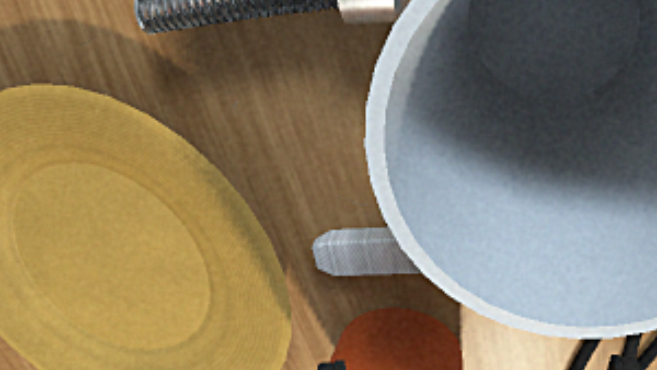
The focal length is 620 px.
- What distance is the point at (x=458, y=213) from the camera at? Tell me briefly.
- Roughly 12.0 cm from the viewpoint.
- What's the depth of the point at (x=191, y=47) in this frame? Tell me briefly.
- About 19.3 cm.
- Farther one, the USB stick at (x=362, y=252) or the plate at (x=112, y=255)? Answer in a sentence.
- It's the plate.
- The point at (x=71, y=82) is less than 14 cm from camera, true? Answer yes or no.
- No.
